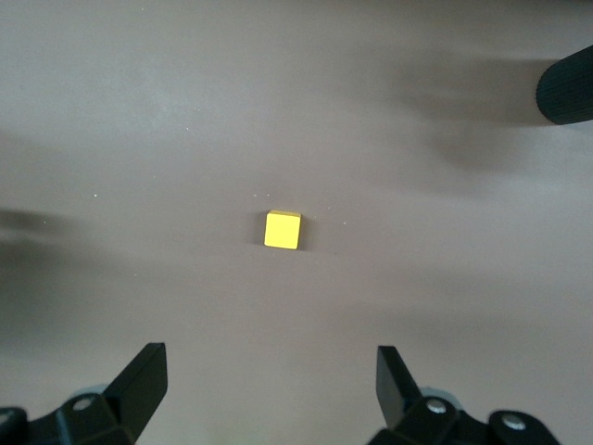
the yellow block measured width: 49 mm
